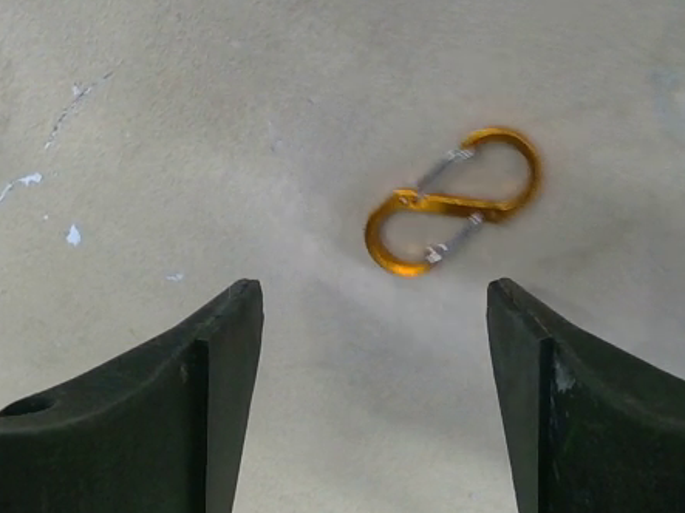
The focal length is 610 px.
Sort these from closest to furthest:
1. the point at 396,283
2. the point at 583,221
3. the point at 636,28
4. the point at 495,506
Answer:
the point at 636,28, the point at 583,221, the point at 396,283, the point at 495,506

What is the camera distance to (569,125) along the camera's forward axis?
0.461 feet

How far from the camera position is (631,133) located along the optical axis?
13.7cm

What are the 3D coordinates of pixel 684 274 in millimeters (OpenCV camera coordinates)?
(85, 5, 146)

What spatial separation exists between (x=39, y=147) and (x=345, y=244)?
0.333 ft

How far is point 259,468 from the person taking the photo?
22.0 centimetres

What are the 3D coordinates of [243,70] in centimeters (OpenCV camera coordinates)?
(-2.6, -4.9, 16.0)

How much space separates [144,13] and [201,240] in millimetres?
66

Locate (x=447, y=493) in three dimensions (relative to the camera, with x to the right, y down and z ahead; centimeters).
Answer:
(3.4, 7.7, 19.8)

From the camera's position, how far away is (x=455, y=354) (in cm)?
17.6

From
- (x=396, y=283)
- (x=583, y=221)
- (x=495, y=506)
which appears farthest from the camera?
(x=495, y=506)

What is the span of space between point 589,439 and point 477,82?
93 mm

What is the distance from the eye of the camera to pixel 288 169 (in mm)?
168

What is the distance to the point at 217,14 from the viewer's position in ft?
0.512

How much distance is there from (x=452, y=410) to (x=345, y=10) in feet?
0.388

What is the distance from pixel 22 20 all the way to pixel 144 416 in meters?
0.146

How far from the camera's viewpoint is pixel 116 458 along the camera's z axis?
7.1cm

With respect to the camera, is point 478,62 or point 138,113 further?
point 138,113

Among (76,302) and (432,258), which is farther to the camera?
(76,302)

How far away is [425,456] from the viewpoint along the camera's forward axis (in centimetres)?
19.5

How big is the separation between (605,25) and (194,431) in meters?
0.118

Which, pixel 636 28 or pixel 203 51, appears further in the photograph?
pixel 203 51

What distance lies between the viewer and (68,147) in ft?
0.617
